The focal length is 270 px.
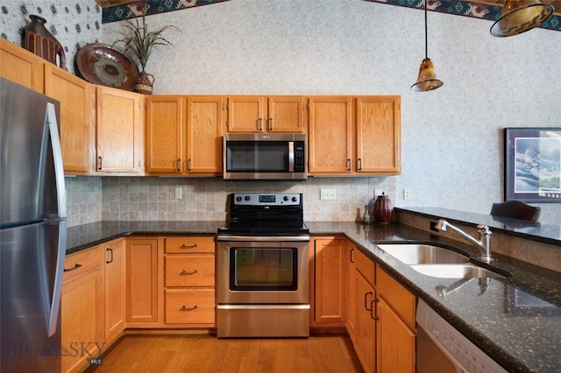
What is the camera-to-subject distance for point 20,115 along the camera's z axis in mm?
1165

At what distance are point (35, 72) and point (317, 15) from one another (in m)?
2.48

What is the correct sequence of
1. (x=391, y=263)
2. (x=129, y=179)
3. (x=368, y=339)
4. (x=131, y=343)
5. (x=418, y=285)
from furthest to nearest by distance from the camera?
(x=129, y=179), (x=131, y=343), (x=368, y=339), (x=391, y=263), (x=418, y=285)

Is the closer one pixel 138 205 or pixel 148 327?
pixel 148 327

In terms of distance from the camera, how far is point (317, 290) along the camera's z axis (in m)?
2.24

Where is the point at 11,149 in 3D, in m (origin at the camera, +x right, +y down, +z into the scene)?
(-1.12, -0.15, 1.12)

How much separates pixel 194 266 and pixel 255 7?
2640mm

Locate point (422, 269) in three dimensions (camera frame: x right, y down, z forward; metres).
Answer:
(0.72, 0.42, 1.37)

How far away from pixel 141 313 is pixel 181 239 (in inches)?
27.2

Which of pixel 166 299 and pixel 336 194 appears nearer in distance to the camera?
pixel 166 299

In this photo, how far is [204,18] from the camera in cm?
280

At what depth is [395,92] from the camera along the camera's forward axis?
2.83 m

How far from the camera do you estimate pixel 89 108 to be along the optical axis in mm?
2186

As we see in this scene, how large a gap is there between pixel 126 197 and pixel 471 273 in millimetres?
2898

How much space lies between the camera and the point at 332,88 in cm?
282

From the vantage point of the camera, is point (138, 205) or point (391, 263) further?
point (138, 205)

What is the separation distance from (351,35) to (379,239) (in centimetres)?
218

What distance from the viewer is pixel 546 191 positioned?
286cm

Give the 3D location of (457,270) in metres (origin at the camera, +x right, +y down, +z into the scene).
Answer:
(0.88, 0.42, 1.34)

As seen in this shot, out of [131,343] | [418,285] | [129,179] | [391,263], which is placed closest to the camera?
[418,285]

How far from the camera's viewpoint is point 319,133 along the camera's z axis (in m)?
2.47

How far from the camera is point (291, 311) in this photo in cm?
219

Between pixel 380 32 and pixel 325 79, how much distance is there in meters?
0.77
